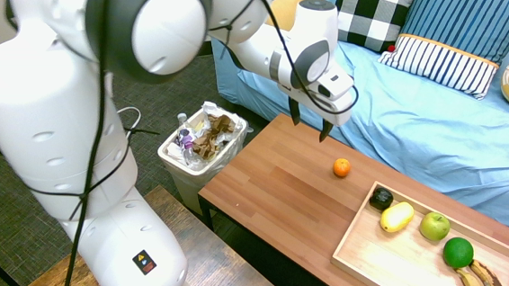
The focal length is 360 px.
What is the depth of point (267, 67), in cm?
68.6
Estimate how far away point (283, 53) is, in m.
0.656
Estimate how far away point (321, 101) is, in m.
0.808
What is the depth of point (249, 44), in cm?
69.2
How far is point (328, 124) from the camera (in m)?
0.850
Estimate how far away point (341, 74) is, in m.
0.768
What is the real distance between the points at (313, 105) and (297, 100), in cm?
6.7
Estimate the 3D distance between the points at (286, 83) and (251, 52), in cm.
9.1
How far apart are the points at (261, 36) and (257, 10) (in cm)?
22.9
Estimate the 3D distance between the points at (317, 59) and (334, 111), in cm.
16.3
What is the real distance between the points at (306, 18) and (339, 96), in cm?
18.7
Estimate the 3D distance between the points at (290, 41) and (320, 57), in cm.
6.3
